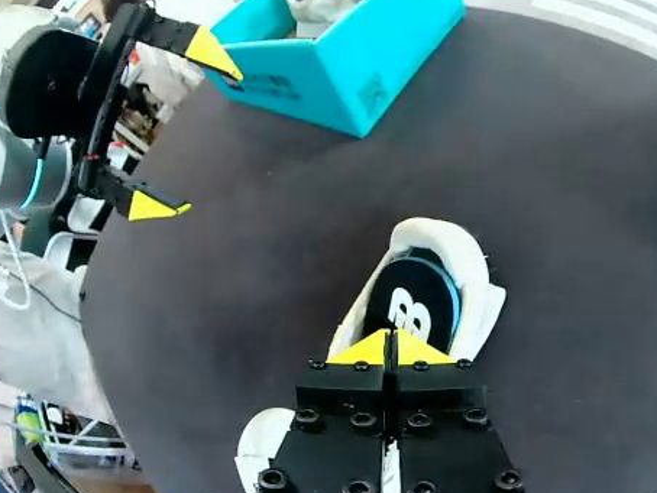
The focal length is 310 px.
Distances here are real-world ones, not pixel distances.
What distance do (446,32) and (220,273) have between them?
46.1cm

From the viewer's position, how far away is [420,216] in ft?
0.915

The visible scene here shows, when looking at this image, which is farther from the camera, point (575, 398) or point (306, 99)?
point (306, 99)

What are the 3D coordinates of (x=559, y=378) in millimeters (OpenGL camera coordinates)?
(176, -114, -176)

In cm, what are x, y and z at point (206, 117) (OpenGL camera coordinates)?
(-26.3, 25.2, -55.4)

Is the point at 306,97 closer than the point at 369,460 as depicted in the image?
No

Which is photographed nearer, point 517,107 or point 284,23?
point 517,107

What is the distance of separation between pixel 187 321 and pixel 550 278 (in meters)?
0.424

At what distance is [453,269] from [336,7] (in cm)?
44.9

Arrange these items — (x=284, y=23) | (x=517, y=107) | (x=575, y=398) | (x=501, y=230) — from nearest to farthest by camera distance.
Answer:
(x=575, y=398) < (x=501, y=230) < (x=517, y=107) < (x=284, y=23)

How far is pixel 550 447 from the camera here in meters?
0.159

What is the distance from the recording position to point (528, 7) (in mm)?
301

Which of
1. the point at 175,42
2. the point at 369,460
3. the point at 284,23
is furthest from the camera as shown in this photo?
the point at 284,23

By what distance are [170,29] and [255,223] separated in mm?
259

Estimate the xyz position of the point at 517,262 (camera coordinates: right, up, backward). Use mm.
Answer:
(158, -16, -223)

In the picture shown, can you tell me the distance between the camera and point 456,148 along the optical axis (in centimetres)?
28.4

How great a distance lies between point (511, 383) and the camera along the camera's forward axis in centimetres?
19.5

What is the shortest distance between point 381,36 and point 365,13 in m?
0.039

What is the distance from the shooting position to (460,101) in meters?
0.300

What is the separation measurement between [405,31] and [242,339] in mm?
405

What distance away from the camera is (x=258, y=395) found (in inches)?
11.65

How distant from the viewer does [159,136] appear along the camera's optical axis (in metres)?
0.647

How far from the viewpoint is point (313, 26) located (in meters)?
0.445
